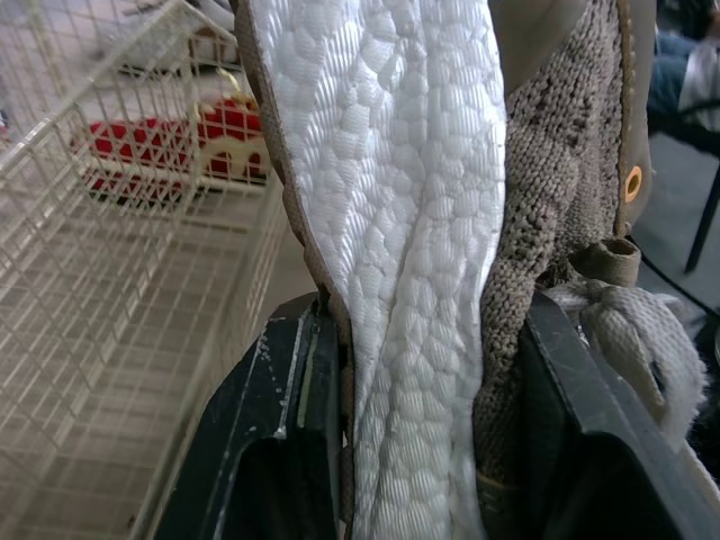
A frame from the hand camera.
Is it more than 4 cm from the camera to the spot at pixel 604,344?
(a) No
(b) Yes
b
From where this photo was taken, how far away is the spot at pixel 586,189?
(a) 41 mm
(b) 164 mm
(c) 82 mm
c
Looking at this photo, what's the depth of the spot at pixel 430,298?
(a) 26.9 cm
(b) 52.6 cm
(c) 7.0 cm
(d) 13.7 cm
c
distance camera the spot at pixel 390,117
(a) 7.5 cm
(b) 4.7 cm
a
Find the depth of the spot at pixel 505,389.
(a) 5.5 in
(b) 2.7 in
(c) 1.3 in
b
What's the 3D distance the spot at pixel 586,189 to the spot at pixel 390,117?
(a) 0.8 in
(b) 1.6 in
b
